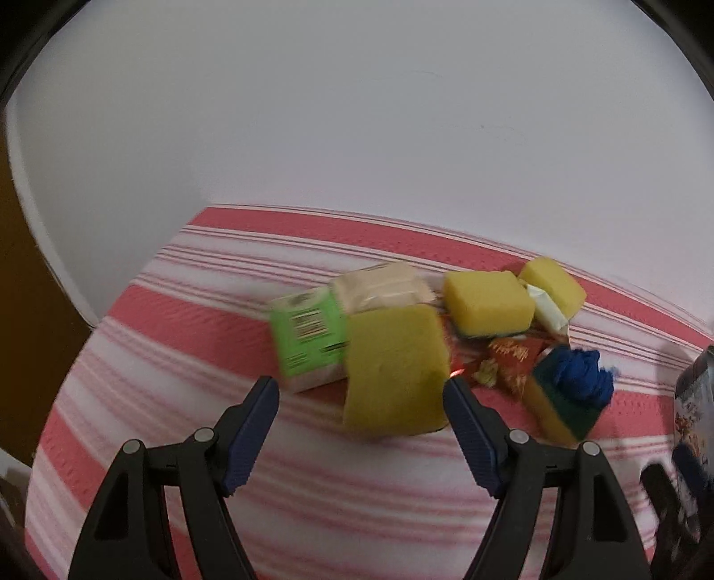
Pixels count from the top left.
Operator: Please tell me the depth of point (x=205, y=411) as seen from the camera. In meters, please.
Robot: 0.155 meters
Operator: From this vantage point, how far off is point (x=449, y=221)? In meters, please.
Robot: 0.313 meters
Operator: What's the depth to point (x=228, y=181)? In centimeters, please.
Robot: 33.3 centimeters
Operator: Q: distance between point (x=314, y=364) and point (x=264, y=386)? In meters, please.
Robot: 0.062 meters
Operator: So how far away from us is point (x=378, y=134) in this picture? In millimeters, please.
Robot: 259 millimeters
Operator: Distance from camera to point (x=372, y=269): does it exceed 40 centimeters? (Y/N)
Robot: N
